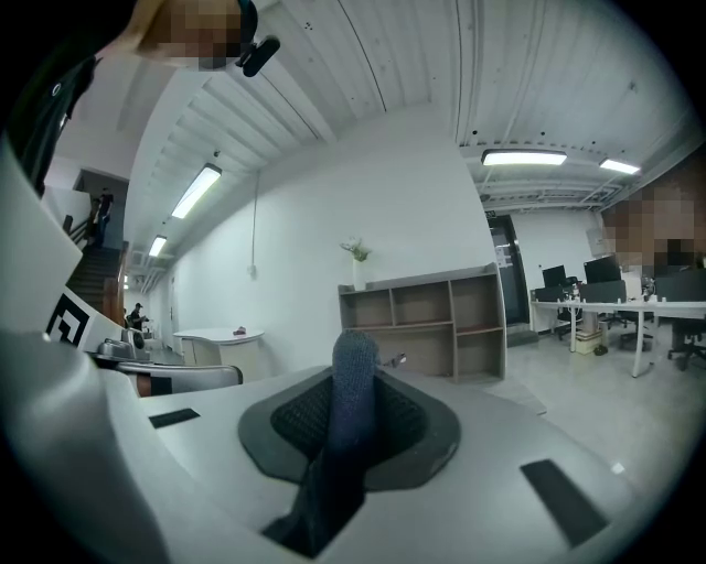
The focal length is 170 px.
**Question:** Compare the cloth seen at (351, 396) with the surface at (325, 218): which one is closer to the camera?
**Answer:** The cloth seen at (351, 396)

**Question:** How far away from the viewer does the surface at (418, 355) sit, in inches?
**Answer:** 35.4 in

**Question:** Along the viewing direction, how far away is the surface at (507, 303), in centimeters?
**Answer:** 248.1 cm

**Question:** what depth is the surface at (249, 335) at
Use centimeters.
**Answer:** 107.7 cm

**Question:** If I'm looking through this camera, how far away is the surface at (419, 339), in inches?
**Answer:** 35.6 in

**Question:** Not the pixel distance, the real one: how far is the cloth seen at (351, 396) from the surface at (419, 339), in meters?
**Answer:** 0.948 m

